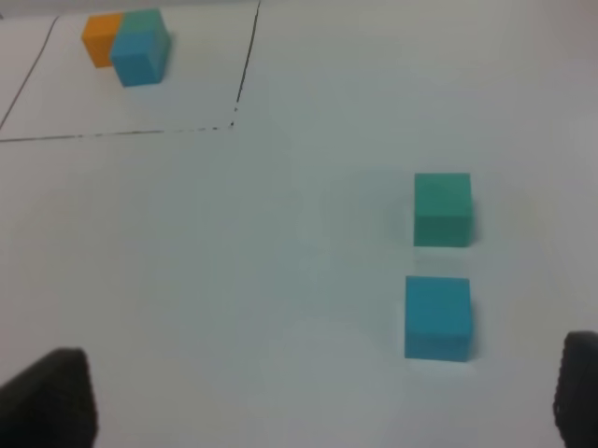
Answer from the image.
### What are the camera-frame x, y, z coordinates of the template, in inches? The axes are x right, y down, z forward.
(-4.2, -5.3, 23.2)

